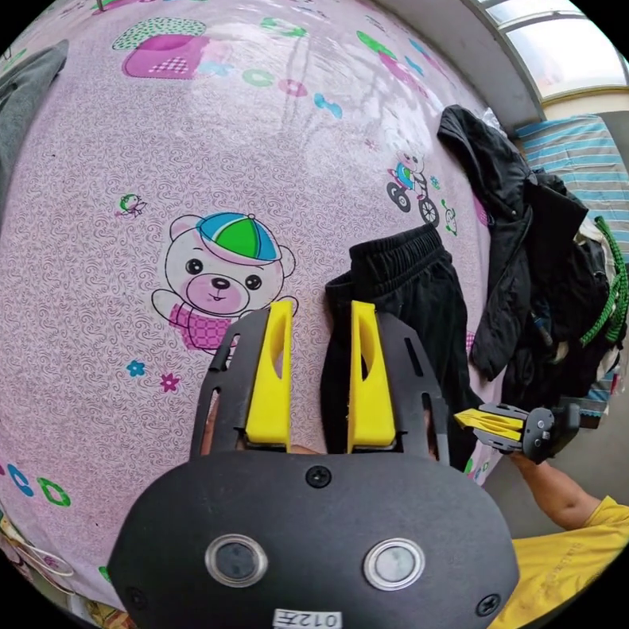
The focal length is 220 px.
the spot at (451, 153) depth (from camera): 35.1cm
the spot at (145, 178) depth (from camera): 12.5cm
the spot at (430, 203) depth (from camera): 29.3cm
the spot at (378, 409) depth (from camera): 6.9cm
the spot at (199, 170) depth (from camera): 14.6cm
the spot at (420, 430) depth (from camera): 6.2cm
